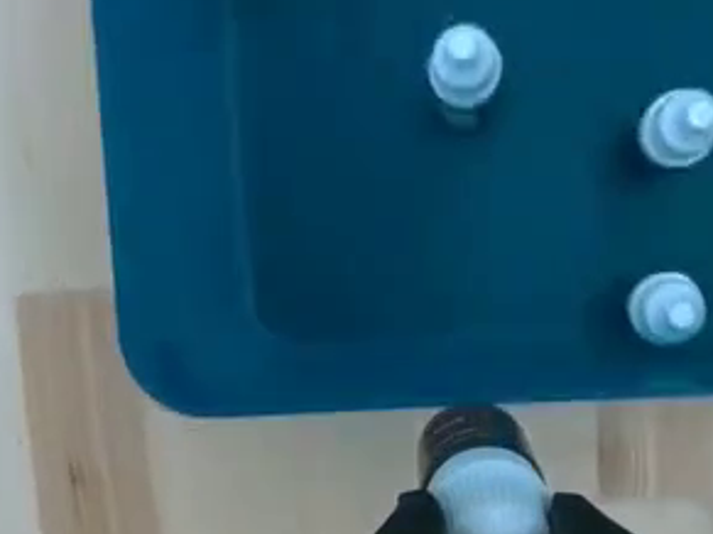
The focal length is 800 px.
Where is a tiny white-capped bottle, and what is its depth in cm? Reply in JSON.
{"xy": [466, 52], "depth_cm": 18.8}
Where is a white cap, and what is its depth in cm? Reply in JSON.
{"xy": [684, 116], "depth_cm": 18.4}
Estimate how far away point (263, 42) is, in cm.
23.3
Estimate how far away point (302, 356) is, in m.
0.243
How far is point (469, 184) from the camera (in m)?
0.234
